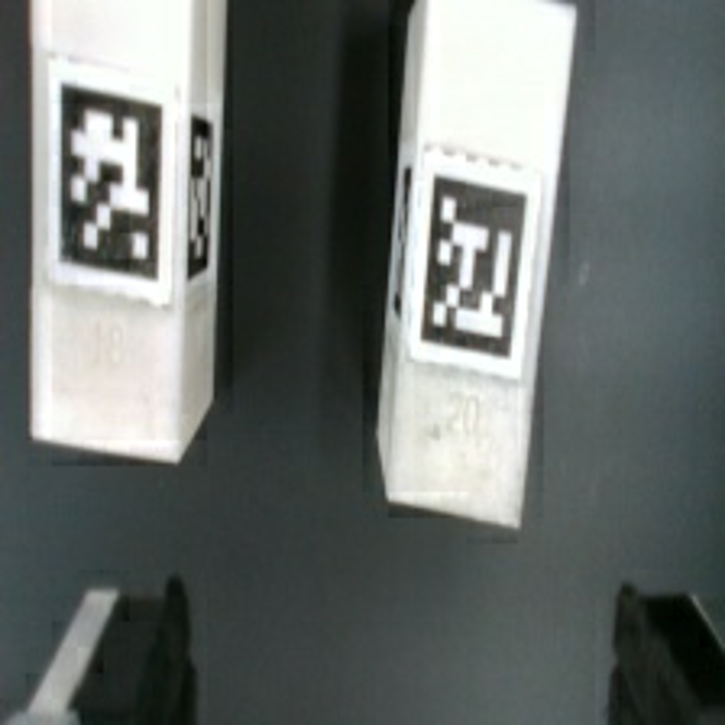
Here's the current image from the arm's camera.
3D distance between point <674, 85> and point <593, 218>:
1.1 in
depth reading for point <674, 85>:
5.3 in
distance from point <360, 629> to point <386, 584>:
0.4 in
